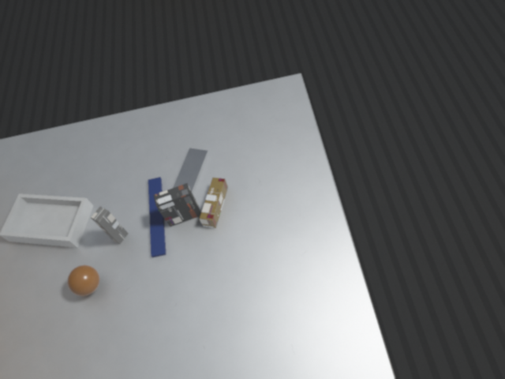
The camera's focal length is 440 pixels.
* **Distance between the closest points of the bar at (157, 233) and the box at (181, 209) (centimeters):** 0.6 cm
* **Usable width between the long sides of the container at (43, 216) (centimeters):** 5.8 cm
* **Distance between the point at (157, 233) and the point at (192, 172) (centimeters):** 10.6 cm
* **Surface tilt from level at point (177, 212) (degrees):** 90°
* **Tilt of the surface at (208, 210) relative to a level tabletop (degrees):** 0°
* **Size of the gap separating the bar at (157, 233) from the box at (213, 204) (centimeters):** 5.6 cm
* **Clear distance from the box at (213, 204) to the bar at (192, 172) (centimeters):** 3.0 cm
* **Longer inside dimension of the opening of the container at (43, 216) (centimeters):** 10.2 cm
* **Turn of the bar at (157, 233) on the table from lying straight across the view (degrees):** 81°
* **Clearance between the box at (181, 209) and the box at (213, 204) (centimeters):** 0.7 cm
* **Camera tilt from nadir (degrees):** 32°
